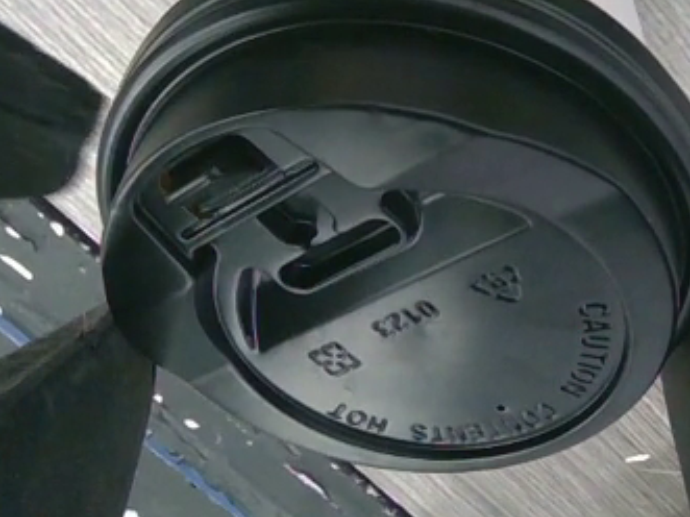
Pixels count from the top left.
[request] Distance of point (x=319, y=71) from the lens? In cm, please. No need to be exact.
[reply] Approximately 10 cm.
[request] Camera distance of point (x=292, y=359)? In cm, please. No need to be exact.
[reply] It's 13 cm away.
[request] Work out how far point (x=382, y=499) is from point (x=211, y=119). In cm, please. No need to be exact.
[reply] I'd say 28 cm.
